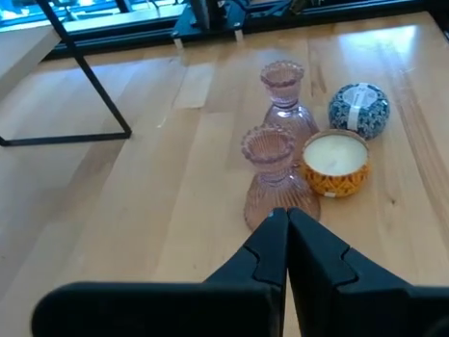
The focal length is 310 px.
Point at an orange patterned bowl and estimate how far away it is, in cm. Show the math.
Position in the image: (336, 159)
Opposite edges: (303, 163), (369, 163)
Size in pixels = 369 - 303 = 66 px
Physical size ~ 5.7 cm
Distance from the camera = focal length * physical size / size in pixels = 310 * 5.7 / 66 = 26.8 cm
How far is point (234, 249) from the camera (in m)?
0.271
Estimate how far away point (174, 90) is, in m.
0.453
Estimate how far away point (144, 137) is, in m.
0.392
